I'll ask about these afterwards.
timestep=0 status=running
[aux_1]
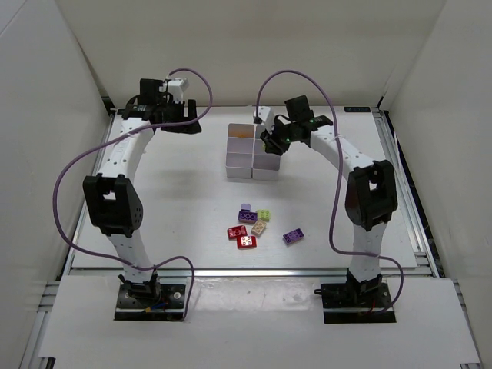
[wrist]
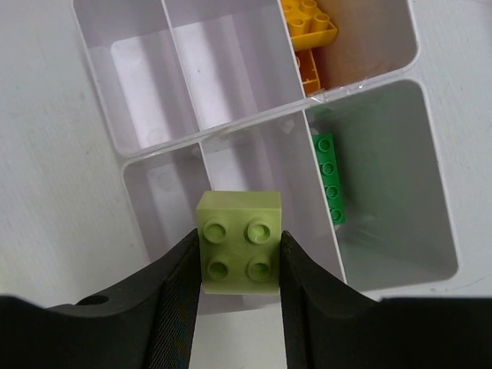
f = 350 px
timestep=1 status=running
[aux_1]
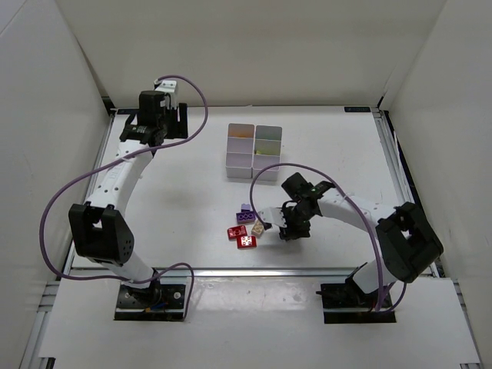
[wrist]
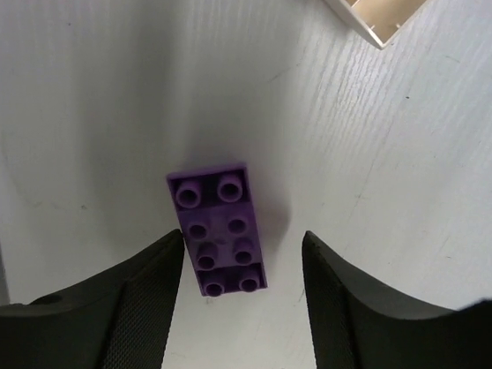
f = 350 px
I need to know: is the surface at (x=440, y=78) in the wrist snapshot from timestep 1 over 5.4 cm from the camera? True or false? True
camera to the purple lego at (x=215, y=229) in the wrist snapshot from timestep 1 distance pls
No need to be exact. 14 cm
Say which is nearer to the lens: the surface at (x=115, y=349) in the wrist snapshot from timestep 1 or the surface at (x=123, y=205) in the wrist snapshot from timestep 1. The surface at (x=115, y=349) in the wrist snapshot from timestep 1
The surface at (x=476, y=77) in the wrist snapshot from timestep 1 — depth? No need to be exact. 14 cm
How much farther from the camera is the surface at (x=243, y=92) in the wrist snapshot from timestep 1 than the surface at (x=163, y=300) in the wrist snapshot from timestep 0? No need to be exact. 5 cm
